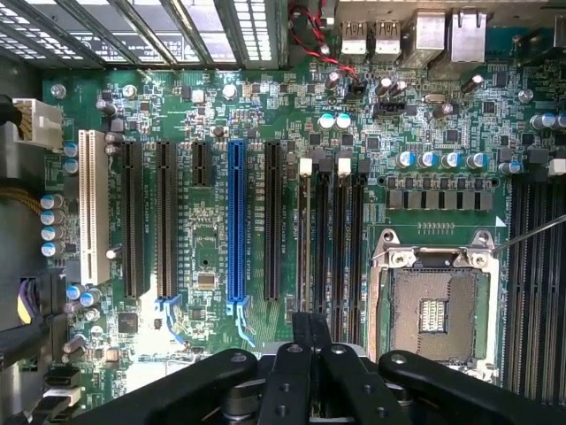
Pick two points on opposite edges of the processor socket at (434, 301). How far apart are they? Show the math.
True size ≈ 7.8 cm
Edges: (368, 301), (498, 302)
Apparent size = sqrt((498 - 368)^2 + (302 - 301)^2) = 130 px
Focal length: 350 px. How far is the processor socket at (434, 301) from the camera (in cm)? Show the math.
Depth = focal length * true size / apparent size = 350 * 7.8 / 130 = 21.0 cm
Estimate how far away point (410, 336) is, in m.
0.206
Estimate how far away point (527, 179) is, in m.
0.196
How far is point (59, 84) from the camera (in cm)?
20.1
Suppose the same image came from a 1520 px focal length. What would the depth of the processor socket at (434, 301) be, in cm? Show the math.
Depth = focal length * true size / apparent size = 1520 * 7.8 / 130 = 91.2 cm
